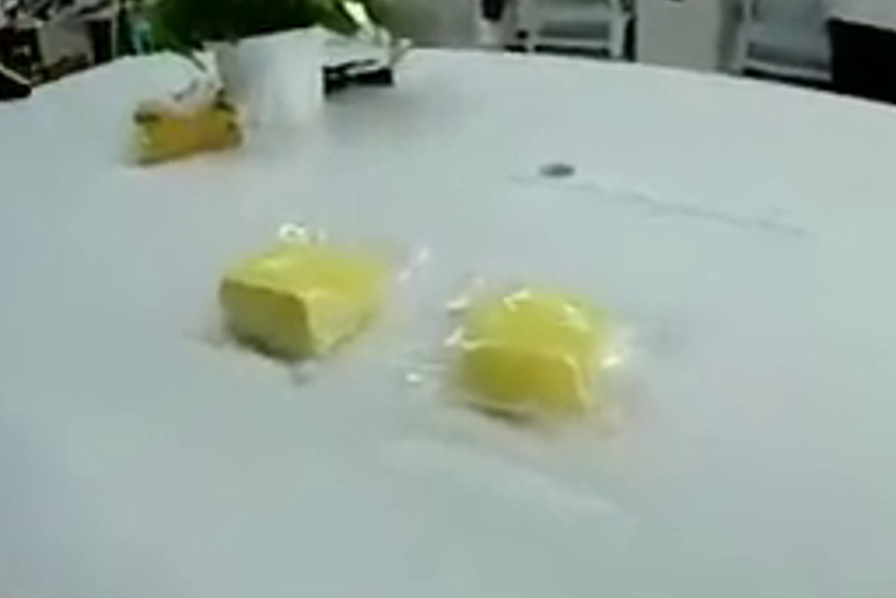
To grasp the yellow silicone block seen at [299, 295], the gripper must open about 101 mm.
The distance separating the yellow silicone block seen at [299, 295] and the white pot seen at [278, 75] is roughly 574 mm.
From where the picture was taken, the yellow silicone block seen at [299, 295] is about 433 mm away.
